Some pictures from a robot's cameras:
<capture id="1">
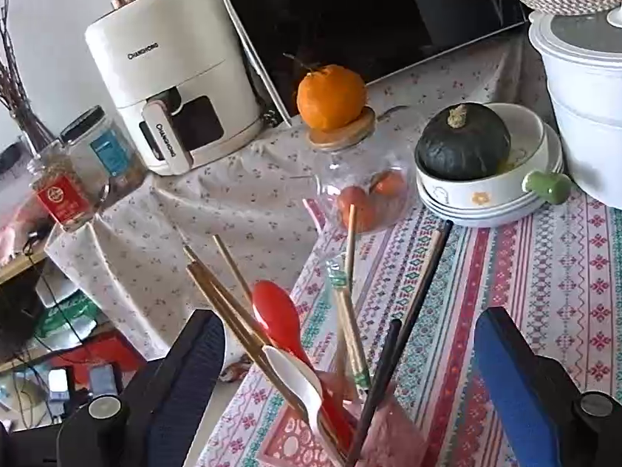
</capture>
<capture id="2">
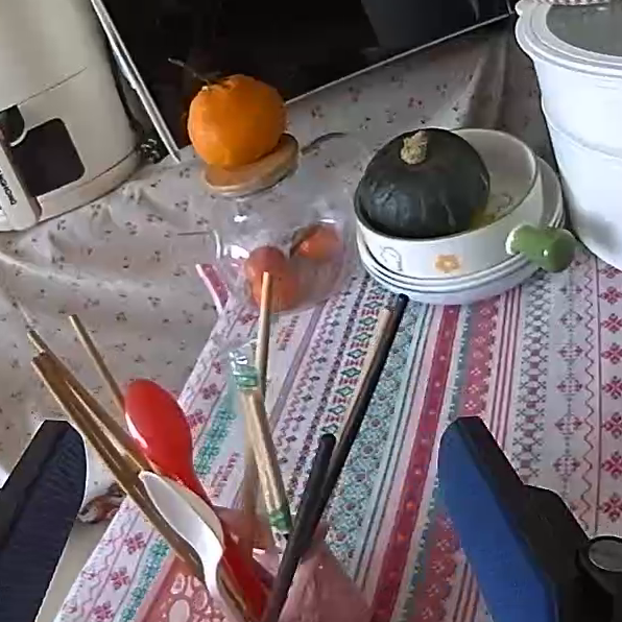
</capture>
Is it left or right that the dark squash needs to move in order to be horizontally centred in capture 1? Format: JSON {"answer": "left"}
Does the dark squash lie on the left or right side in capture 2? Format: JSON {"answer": "right"}
